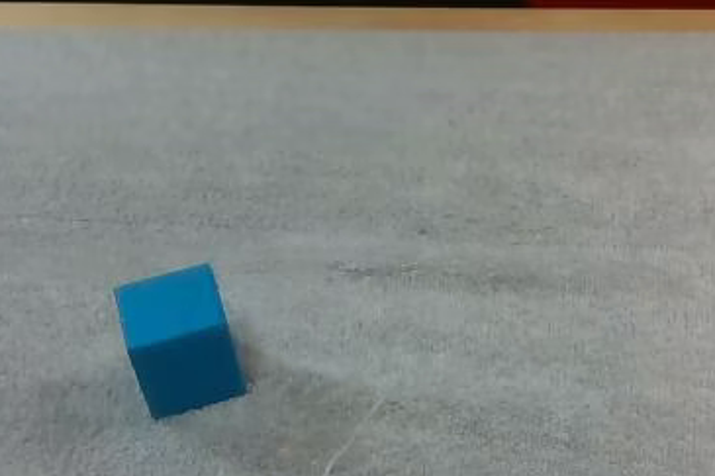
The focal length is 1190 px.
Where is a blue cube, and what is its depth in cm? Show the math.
Location: (181, 341)
Opposite edges: (159, 275), (198, 408)
Size in pixels = √((198 − 159)² + (408 − 275)²) = 139 px
Physical size ≈ 5.6 cm
Distance = focal length × physical size ÷ size in pixels = 1190 × 5.6 ÷ 139 = 47.9 cm
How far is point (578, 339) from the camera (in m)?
0.491
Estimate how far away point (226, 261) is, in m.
0.556
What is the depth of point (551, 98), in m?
0.633
